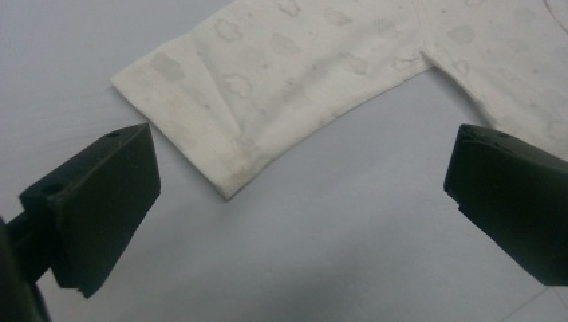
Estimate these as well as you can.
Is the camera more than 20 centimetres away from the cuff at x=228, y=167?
nope
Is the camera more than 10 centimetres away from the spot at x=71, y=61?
yep
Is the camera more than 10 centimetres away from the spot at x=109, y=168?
nope
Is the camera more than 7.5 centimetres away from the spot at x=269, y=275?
yep
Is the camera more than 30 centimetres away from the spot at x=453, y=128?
nope
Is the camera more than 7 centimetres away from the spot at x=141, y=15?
yep
